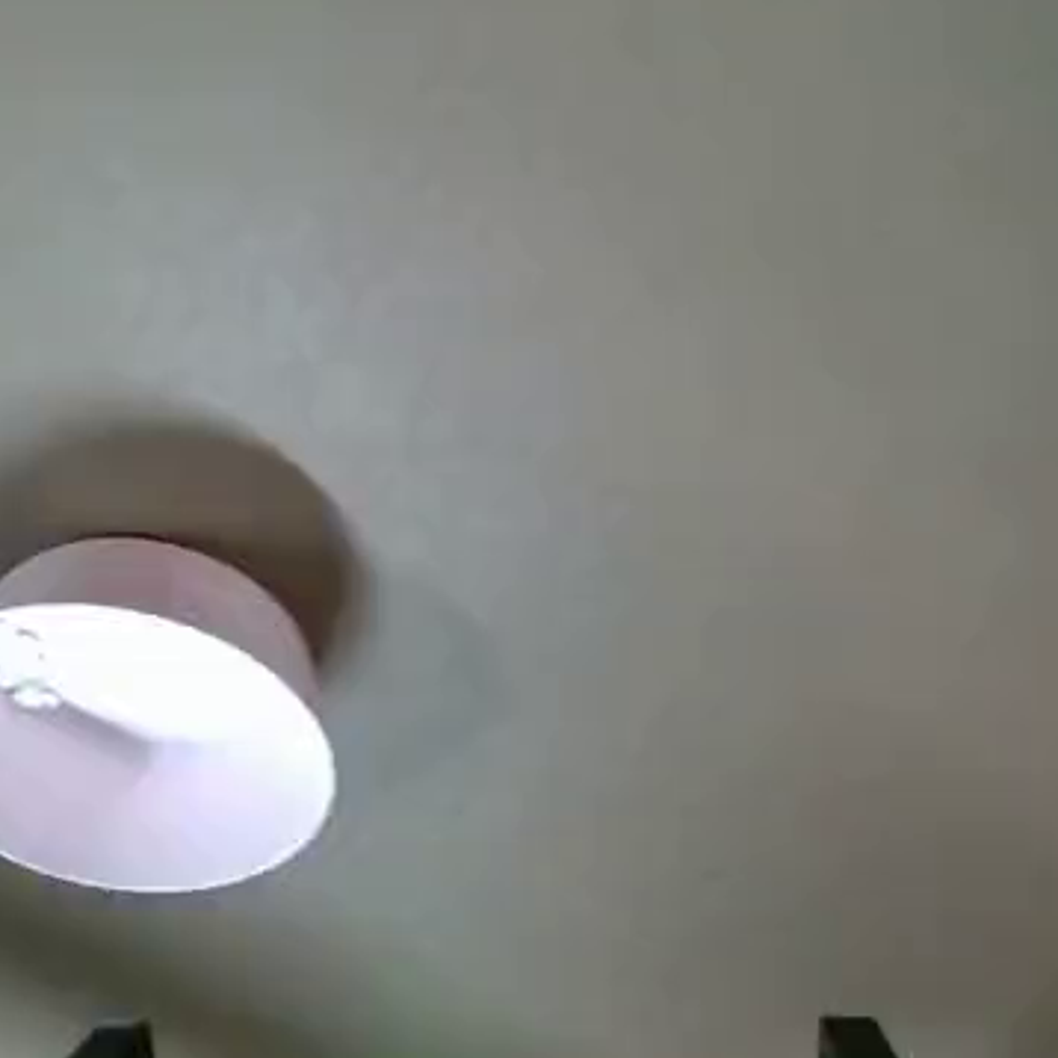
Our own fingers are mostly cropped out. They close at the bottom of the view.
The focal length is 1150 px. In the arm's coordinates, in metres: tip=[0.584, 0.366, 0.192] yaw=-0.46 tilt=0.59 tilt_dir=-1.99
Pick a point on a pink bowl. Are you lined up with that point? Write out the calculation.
Pink bowl: at (119, 749)
Spot straight below the gripper: (508, 372)
Offset right in the picture ~ -0.130 m
Offset up in the picture ~ -0.123 m
Picture right, in the arm's axes = (cos(yaw), sin(yaw)) = (cos(-0.46), sin(-0.46)) = (0.896, -0.444)
Picture up, in the arm's axes = (-sin(yaw), cos(yaw)) = (0.444, 0.896)
Move = offset right * picture right + offset up * picture up = -0.130 * (0.896, -0.444) + (-0.123) * (0.444, 0.896) = (-0.171, -0.052) m
Target = tip + move = (0.584, 0.366) + (-0.171, -0.052) = (0.413, 0.314) m
Distance to move = sqrt((-0.171)**2 + (-0.052)**2) = 0.179 m
Lined up (within 0.02 m)? 0.179 >= 0.02, so no
